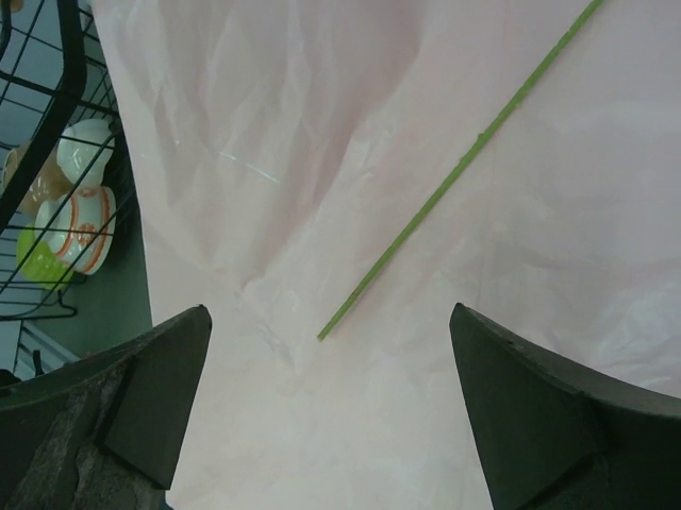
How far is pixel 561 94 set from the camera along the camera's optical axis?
0.242 meters

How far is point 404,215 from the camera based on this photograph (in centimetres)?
29.6

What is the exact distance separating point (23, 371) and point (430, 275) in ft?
2.473

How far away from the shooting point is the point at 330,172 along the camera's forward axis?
322 millimetres

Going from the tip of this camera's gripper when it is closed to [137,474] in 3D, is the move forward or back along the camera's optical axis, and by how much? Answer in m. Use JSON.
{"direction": "back", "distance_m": 0.054}

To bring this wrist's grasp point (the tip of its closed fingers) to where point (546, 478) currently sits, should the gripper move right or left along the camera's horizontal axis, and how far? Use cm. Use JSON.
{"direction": "right", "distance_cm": 4.5}

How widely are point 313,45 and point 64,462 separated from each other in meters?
0.277

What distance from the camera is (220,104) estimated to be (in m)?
0.285

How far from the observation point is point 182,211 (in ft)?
1.035

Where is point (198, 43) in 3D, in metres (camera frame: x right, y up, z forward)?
(-0.090, 0.138, 0.263)

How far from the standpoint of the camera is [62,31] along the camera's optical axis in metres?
0.295

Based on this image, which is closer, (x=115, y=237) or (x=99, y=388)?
(x=99, y=388)

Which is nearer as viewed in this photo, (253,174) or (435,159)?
(435,159)

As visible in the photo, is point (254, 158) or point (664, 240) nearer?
point (664, 240)

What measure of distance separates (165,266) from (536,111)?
0.289 metres

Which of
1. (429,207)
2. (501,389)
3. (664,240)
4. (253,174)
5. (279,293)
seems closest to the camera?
(501,389)

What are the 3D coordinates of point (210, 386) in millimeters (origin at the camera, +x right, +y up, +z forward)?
(-115, -113, 368)

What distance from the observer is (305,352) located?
1.097 feet

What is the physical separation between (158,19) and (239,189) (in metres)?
0.119

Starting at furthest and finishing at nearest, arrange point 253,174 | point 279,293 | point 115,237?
point 115,237 > point 279,293 > point 253,174

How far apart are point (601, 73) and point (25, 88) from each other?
2.489 feet

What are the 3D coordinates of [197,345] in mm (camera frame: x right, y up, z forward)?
(-46, -28, 135)

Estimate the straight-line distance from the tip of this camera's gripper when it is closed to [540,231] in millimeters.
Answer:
156

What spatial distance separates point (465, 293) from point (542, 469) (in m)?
0.185

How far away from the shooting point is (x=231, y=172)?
0.308 meters

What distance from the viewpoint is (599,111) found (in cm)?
22.9

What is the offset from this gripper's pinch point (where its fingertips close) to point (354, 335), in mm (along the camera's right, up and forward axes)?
(15, -37, 162)
